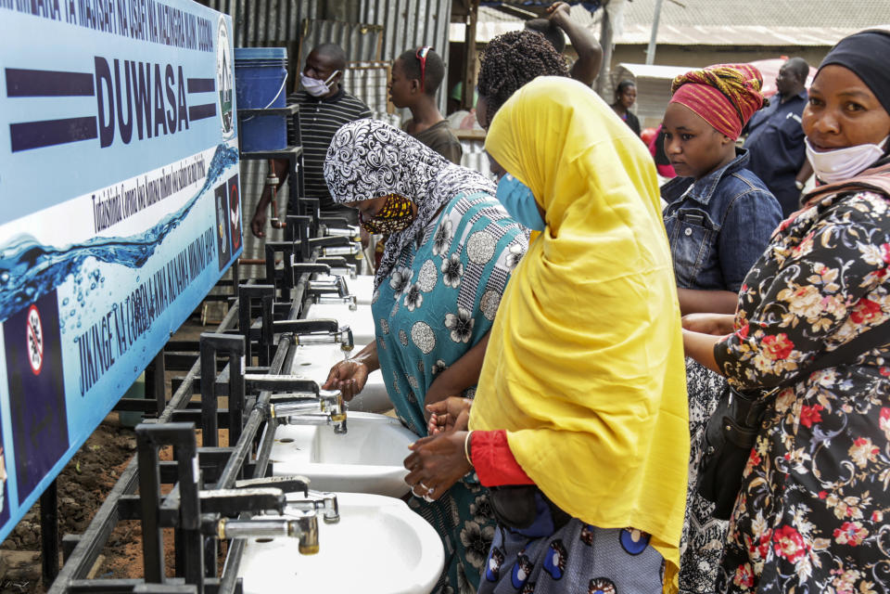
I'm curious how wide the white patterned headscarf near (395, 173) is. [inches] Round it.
18
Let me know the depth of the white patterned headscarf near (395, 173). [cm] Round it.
336
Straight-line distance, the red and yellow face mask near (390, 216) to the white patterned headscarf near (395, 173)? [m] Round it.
0.12
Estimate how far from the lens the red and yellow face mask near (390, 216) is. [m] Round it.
3.39
